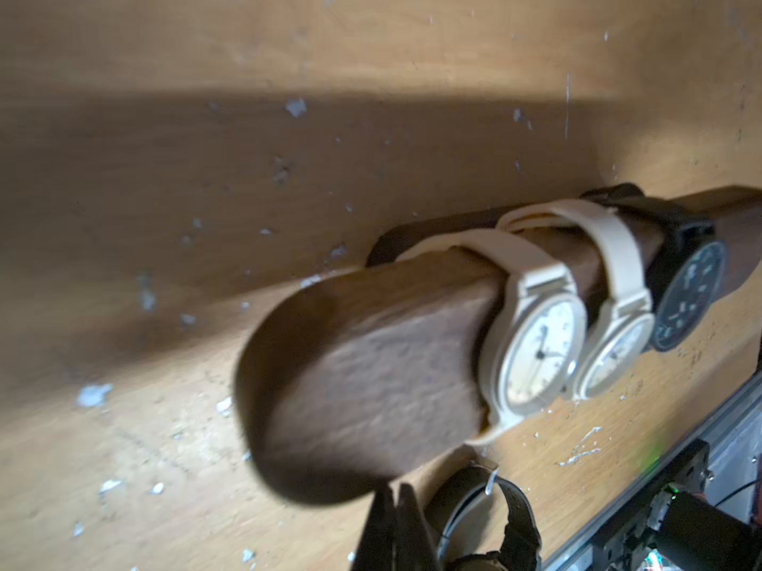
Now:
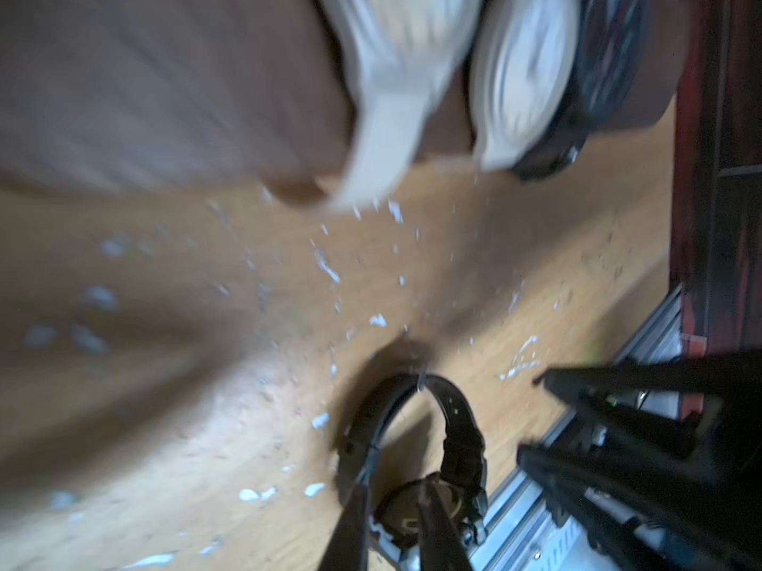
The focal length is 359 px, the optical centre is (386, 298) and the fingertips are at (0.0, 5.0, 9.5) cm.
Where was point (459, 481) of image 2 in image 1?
[515, 570]
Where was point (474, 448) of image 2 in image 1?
[531, 544]
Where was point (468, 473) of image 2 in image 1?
[523, 565]
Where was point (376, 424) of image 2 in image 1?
[449, 516]
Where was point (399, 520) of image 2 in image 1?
out of view
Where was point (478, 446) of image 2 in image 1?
[535, 544]
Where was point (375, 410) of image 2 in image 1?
[449, 500]
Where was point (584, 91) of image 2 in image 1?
[658, 334]
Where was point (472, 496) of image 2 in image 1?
out of view
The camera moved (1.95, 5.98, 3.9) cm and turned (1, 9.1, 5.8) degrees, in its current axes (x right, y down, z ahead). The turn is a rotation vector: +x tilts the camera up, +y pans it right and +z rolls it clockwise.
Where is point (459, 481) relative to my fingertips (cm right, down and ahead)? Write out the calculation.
In image 1: (515, 570)
Lens distortion: small, but non-square pixels can throw off triangulation
Depth ≈ 17.7 cm
Right of the camera ≈ 3.6 cm
Down from the camera ≈ 8.5 cm
From the fingertips = (right, down, depth) − fingertips = (3.6, 8.5, 17.7) − (0.0, 5.0, 9.5) = (3.6, 3.5, 8.2) cm
Between the fingers? no
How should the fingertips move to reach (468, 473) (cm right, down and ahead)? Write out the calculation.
In image 1: (523, 565)
Lens distortion: small, but non-square pixels can throw off triangulation
Depth ≈ 17.7 cm
Right of the camera ≈ 4.0 cm
Down from the camera ≈ 8.1 cm
From the fingertips = (right, down, depth) − fingertips = (4.0, 8.1, 17.7) − (0.0, 5.0, 9.5) = (4.0, 3.1, 8.2) cm
Between the fingers? no
